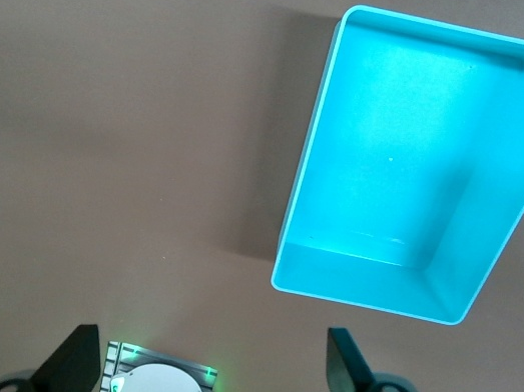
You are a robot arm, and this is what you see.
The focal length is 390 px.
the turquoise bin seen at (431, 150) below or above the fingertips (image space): Above.
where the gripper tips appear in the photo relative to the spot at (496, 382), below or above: Above.
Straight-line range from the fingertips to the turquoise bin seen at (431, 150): 42.7 cm.
